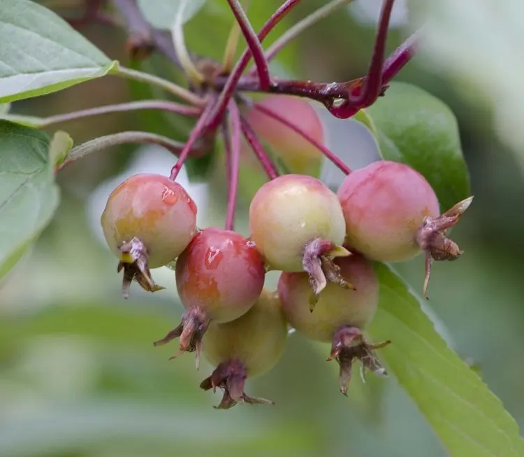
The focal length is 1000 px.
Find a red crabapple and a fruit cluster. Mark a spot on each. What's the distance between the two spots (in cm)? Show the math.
Red crabapple: at (215, 283), depth ≈ 13.5 cm
Fruit cluster: at (286, 245), depth ≈ 13.4 cm
Gap in the image plane ≈ 1.1 cm
Depth gap = 13.5 − 13.4 = 0.1 cm
Total distance = √(gap in the image plane² + depth gap²) = √(1.1² + 0.1²) = 1.1 cm
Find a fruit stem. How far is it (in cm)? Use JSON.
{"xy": [119, 110], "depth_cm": 16.5}
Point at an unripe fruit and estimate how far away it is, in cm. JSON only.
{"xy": [337, 315], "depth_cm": 14.2}
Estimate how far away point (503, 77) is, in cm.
10.0
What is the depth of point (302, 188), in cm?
13.7
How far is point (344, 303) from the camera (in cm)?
14.2
